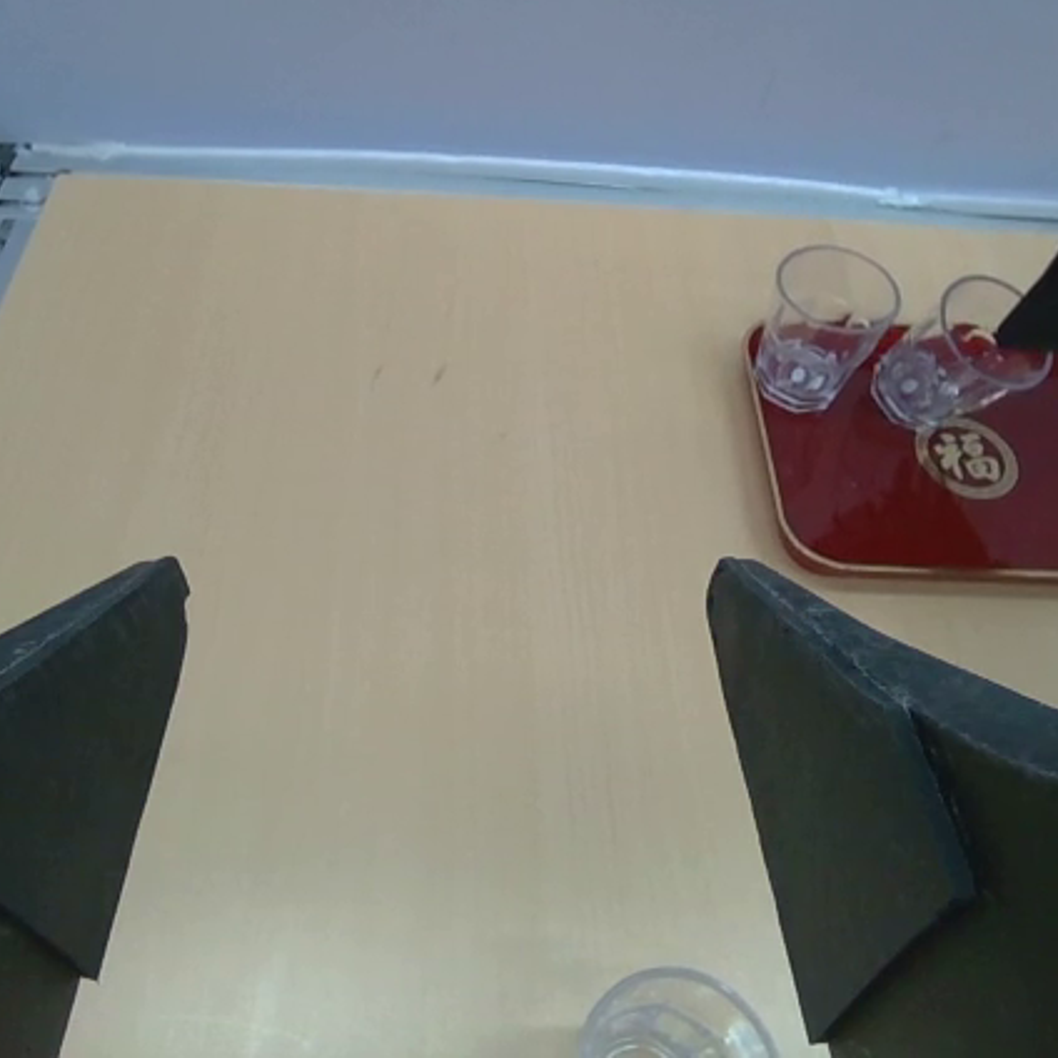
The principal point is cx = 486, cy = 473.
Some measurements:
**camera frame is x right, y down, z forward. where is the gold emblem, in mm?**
(260, -11, 527)

